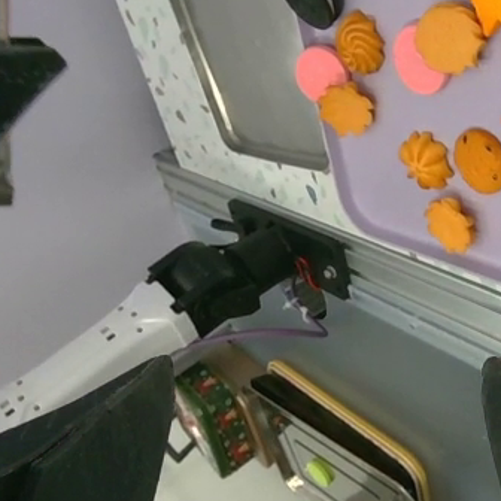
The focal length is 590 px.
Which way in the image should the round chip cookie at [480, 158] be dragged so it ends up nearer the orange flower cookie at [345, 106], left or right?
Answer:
Left.
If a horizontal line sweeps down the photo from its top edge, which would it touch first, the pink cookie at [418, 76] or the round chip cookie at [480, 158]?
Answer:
The pink cookie.
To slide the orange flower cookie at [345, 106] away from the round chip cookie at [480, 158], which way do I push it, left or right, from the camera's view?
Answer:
Left.
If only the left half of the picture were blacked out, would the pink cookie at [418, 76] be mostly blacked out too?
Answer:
No.
